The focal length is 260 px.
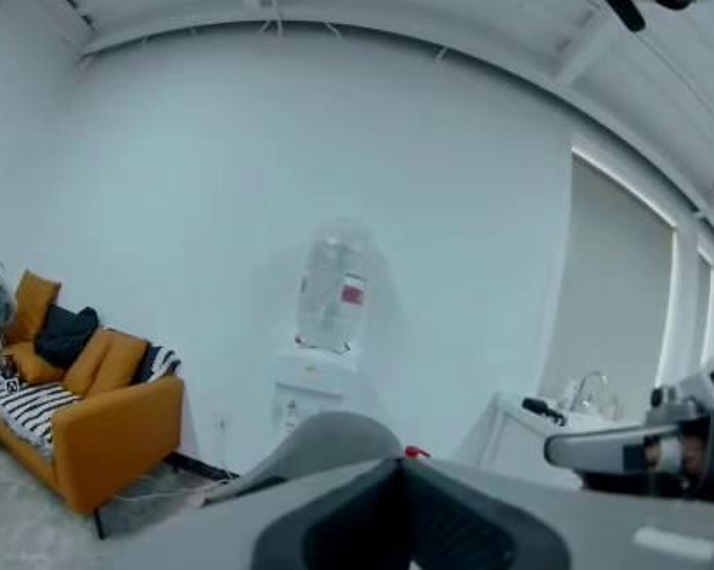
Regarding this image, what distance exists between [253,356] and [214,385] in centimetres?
27.6

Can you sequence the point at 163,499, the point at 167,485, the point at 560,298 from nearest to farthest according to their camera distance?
the point at 163,499 < the point at 167,485 < the point at 560,298

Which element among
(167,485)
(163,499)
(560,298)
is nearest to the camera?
(163,499)

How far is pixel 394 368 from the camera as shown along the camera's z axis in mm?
1204

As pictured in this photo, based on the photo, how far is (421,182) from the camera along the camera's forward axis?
1341 mm

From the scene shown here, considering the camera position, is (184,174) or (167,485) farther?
(184,174)

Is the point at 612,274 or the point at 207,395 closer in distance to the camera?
the point at 207,395

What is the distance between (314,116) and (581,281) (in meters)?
1.87

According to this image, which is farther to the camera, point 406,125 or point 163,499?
point 406,125

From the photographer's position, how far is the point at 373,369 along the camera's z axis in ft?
3.94

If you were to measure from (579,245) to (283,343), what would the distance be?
1.86 meters

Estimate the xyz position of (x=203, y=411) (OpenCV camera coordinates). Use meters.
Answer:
(-0.821, 0.626, 1.177)

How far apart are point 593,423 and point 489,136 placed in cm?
179.7

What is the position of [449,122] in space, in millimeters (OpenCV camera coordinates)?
(513, -974, 1399)

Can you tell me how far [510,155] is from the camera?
1.38 m

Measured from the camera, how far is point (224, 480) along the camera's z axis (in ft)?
3.69

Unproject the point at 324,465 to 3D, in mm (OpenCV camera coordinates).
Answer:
(-90, 444, 556)

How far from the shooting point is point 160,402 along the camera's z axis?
101.7 cm

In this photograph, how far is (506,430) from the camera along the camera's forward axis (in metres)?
1.06

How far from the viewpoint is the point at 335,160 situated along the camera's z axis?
4.481 ft

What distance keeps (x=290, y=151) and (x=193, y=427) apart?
1.56m

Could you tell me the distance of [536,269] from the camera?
129.4 centimetres

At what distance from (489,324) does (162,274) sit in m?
1.77
